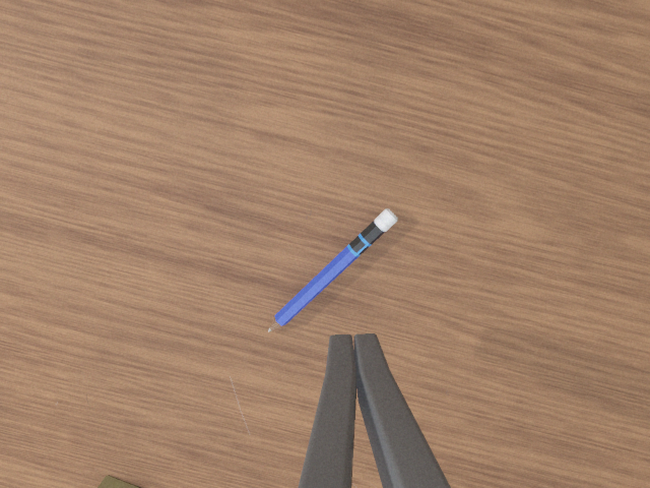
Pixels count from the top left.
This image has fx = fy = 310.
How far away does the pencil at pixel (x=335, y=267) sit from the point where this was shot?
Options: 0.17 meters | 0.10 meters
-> 0.17 meters
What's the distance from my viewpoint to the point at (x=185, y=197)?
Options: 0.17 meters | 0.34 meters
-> 0.17 meters
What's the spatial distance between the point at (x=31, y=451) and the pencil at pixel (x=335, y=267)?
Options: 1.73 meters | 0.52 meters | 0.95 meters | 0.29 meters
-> 0.29 meters
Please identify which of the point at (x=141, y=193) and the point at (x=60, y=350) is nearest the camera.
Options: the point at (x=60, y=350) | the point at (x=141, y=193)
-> the point at (x=141, y=193)
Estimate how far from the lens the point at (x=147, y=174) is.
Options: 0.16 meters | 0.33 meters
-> 0.16 meters
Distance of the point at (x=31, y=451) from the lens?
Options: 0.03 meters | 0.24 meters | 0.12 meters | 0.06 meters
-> 0.24 meters
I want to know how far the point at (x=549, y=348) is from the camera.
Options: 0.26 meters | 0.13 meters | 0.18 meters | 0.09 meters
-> 0.18 meters
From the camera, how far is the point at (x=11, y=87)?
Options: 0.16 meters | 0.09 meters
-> 0.16 meters
